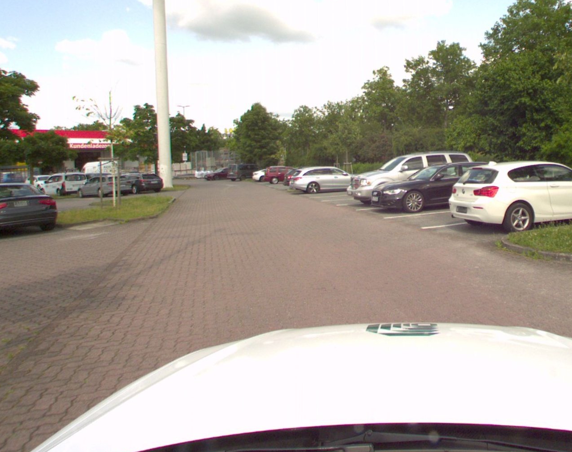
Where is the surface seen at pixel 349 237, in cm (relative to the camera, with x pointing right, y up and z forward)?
(138, -25, 921)

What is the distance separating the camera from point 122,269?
8.01 meters

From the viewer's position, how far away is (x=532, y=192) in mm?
7900

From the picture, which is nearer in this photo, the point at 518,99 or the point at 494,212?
the point at 494,212

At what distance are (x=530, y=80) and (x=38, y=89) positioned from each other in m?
19.4

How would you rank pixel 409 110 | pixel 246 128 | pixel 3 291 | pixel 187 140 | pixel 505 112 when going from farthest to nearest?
1. pixel 246 128
2. pixel 409 110
3. pixel 187 140
4. pixel 505 112
5. pixel 3 291

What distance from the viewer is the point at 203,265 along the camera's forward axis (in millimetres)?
7649

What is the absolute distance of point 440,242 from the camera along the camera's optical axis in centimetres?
787

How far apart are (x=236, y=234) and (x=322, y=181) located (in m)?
13.8

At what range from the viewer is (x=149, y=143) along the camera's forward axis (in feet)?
136

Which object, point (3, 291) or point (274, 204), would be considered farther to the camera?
point (274, 204)

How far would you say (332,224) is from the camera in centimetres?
1136

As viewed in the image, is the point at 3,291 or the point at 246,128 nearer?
the point at 3,291

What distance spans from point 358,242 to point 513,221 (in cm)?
308

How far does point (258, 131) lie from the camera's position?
59.9 meters

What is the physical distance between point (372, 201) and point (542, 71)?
1204 centimetres

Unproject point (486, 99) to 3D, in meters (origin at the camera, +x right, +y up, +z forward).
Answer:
(9.99, 6.14, 19.64)

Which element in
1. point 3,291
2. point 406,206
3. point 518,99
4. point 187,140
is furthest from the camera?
point 187,140

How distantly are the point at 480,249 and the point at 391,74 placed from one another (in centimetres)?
5339

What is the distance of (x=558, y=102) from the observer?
1620 cm

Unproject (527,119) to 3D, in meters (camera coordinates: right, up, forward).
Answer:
(10.86, 4.62, 17.37)

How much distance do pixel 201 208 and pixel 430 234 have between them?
12029 mm

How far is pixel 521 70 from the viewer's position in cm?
1737
